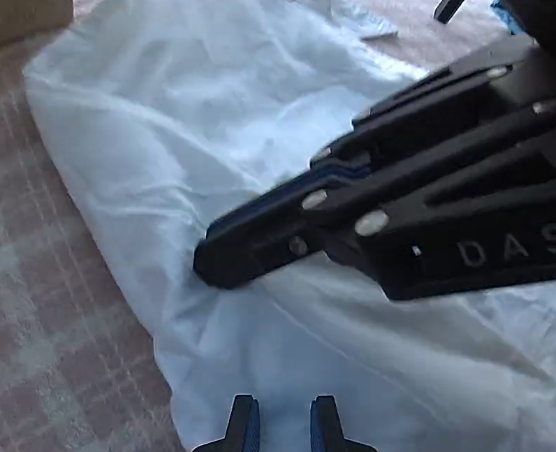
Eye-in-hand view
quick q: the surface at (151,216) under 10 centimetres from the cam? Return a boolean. false
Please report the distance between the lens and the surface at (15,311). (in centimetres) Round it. 13 centimetres
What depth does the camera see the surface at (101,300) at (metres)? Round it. 0.15 metres
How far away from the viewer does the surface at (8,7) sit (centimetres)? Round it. 17 centimetres
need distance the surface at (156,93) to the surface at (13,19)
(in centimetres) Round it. 10 centimetres
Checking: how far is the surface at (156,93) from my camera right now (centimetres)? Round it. 18 centimetres
